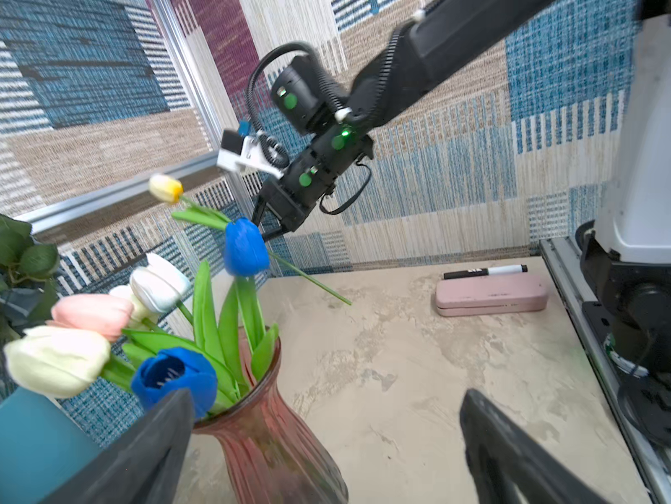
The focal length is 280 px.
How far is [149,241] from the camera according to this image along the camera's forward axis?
62.1cm

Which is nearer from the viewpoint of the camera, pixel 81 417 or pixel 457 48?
pixel 457 48

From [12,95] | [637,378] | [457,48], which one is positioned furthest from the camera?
[12,95]

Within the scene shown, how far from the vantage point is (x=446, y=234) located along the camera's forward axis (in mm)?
696

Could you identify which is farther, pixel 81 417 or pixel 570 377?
pixel 81 417

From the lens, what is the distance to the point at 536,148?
21.75 inches

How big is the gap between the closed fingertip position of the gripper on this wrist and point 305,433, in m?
0.212

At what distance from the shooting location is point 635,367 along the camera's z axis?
13.02 inches

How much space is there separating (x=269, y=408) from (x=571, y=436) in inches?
12.70

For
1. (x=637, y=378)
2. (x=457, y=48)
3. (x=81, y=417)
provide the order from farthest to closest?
1. (x=81, y=417)
2. (x=637, y=378)
3. (x=457, y=48)

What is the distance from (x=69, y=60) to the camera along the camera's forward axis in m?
0.501

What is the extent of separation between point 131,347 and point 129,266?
49.4 cm

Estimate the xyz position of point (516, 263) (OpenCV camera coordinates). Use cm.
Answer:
(35.9, 2.0, 57.9)

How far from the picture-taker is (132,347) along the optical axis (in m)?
0.190

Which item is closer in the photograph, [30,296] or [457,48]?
[457,48]

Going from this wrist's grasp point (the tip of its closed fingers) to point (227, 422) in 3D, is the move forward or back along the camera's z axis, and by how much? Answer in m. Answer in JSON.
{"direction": "forward", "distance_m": 0.101}

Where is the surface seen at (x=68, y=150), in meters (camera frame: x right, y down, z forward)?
(-0.495, -0.175, 0.493)

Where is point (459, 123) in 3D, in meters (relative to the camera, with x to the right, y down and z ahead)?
(0.250, -0.244, 0.576)

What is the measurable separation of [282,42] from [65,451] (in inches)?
30.05

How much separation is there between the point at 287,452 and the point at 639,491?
31.3cm

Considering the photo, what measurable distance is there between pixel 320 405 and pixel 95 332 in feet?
1.128

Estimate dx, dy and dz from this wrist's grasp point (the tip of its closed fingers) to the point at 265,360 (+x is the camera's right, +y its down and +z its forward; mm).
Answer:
(-52, 33, 129)

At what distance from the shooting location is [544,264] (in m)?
0.561

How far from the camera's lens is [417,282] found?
637 mm

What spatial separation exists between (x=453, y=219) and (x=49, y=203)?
2.627ft

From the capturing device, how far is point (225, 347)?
23.7 cm

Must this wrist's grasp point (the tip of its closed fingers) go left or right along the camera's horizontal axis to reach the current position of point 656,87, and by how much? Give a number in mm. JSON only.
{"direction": "right", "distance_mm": 262}
